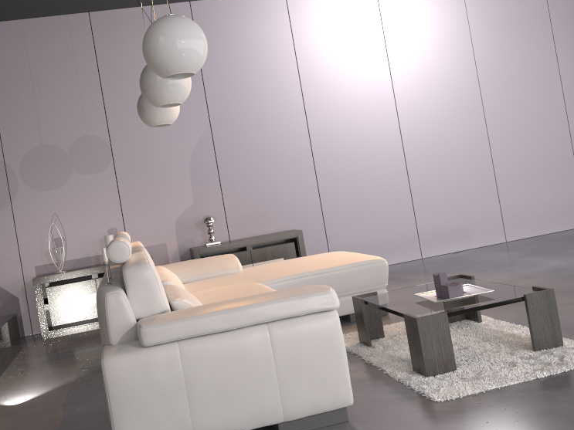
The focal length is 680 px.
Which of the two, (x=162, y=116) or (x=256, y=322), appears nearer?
(x=256, y=322)

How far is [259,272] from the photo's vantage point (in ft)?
15.9

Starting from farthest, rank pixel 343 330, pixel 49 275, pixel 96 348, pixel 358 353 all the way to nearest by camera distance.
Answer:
pixel 49 275, pixel 96 348, pixel 343 330, pixel 358 353

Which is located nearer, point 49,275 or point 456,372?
point 456,372

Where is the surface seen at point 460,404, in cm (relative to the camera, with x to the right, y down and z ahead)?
(68, 74, 274)

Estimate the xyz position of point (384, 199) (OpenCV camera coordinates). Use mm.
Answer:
(1025, -165, 7250)

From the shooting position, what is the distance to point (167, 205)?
22.1 feet

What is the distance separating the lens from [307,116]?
707cm

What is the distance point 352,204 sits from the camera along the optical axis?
7.17 m

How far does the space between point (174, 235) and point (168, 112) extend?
2.19m

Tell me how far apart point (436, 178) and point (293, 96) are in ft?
5.86

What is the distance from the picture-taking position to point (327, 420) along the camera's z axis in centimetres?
273

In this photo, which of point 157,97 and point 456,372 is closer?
point 456,372

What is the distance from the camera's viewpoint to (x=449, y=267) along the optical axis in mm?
6418

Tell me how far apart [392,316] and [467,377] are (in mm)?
1639

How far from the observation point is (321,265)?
464 cm

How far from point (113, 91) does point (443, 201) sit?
3627 mm

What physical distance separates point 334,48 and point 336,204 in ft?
5.40

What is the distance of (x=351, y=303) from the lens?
4.63 meters

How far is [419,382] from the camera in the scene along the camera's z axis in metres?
3.05

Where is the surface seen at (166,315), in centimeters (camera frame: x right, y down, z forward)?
(-47, 39, 267)

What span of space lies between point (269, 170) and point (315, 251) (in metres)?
0.96

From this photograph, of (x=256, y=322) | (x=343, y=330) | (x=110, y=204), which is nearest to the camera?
(x=256, y=322)
